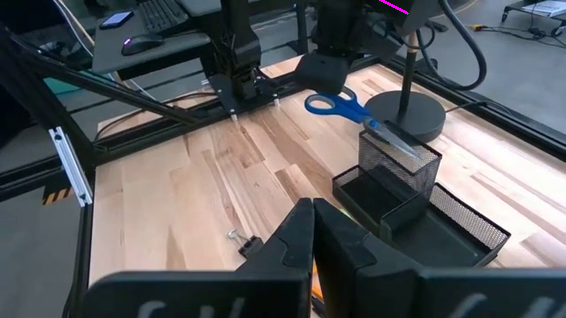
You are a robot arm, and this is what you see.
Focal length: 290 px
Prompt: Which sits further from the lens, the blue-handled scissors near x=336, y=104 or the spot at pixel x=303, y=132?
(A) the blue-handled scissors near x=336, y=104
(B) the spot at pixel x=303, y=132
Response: (B) the spot at pixel x=303, y=132

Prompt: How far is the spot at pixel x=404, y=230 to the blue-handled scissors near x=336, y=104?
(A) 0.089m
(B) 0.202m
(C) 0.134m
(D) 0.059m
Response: (B) 0.202m

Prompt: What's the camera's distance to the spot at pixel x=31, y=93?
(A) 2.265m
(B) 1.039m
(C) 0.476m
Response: (C) 0.476m

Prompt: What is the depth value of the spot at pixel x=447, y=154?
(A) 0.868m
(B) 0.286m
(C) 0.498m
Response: (C) 0.498m

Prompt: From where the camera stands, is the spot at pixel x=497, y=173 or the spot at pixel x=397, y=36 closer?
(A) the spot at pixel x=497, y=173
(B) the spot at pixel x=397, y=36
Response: (B) the spot at pixel x=397, y=36

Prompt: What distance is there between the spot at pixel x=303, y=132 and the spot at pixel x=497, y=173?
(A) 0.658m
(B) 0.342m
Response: (B) 0.342m

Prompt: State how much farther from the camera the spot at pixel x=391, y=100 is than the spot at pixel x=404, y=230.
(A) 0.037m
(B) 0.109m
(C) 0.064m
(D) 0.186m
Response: (D) 0.186m

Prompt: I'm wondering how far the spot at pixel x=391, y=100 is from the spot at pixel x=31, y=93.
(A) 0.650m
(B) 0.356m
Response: (A) 0.650m

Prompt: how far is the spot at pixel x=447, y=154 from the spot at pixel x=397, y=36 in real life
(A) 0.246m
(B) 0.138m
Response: (A) 0.246m

